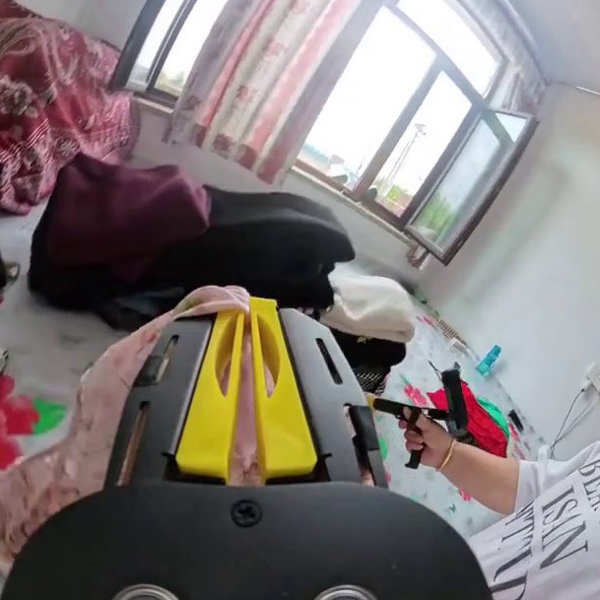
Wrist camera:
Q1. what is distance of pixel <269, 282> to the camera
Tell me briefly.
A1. The camera is 61.1 cm from pixel <269, 282>.

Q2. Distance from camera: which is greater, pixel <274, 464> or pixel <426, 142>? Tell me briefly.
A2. Pixel <426, 142> is the farther one.

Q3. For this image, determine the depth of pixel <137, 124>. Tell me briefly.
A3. It's 129.4 cm away.

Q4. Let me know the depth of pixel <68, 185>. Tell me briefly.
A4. Somewhere near 40.8 cm.

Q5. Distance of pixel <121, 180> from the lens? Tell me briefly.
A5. Depth: 47.4 cm.

